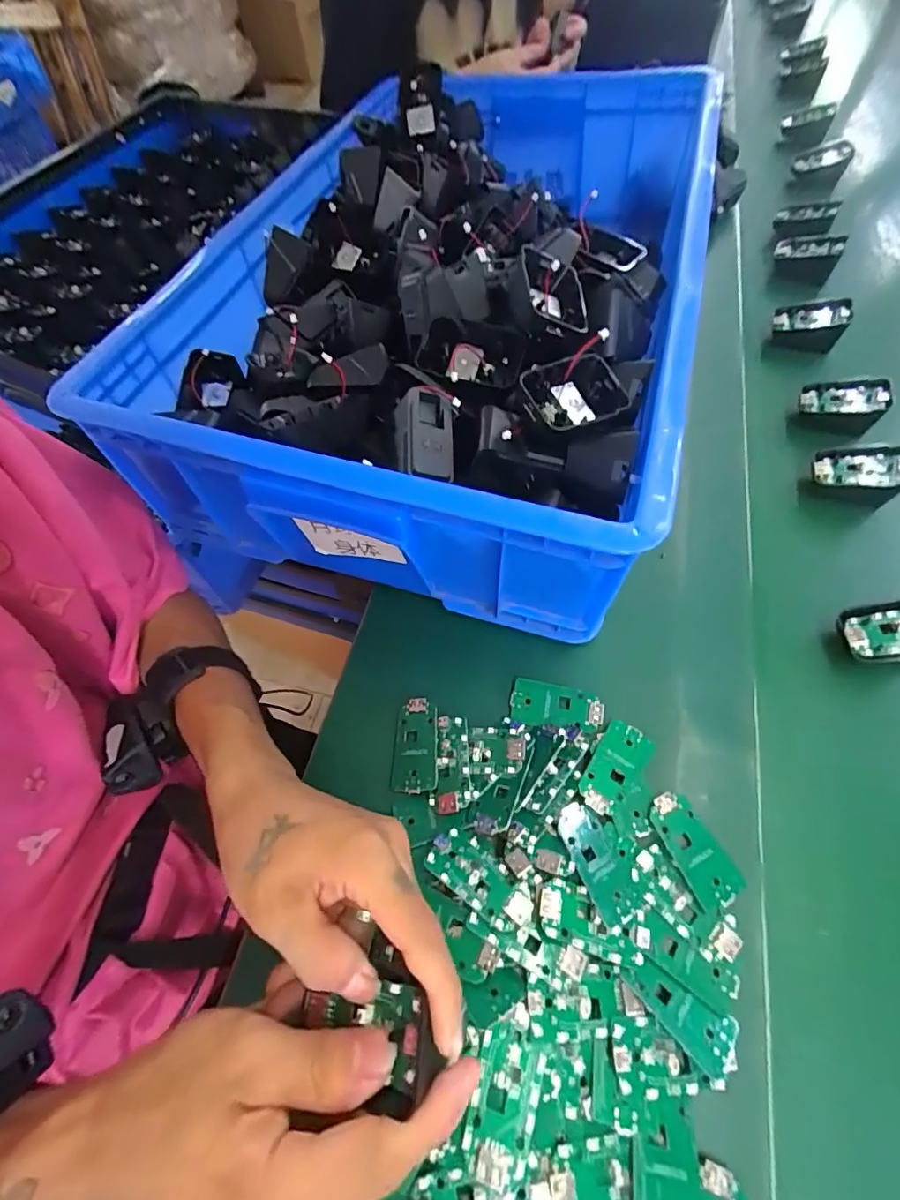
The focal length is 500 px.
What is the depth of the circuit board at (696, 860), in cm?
30.1
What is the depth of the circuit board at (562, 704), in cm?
35.4
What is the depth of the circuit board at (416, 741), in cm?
34.9
